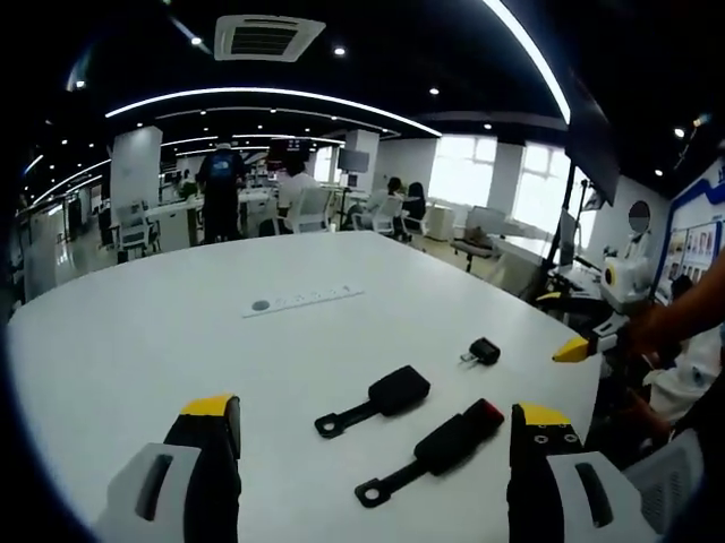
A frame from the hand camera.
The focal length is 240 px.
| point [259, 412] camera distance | 10 inches |
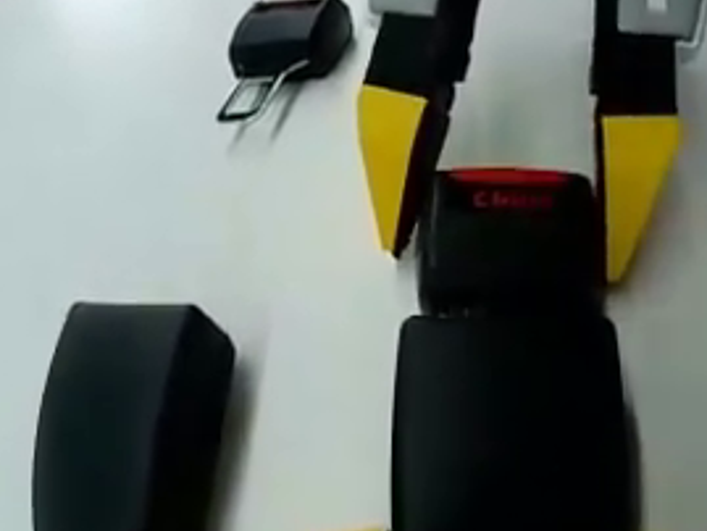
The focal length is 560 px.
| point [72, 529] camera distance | 5 inches |
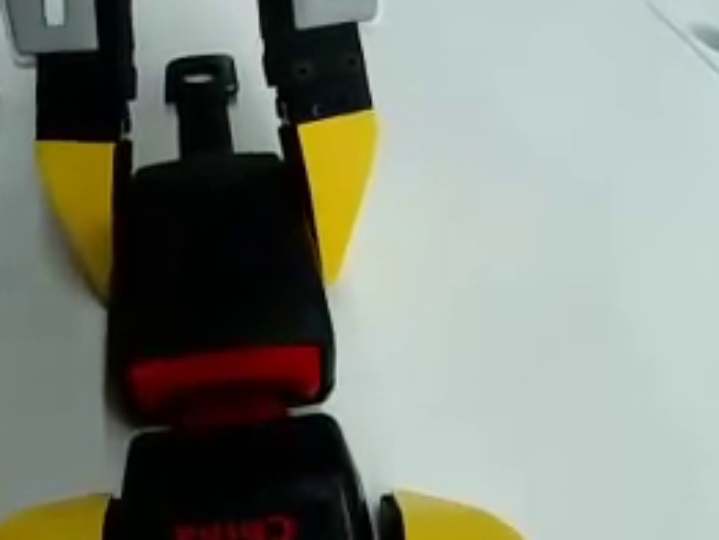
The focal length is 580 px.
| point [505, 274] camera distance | 7 inches |
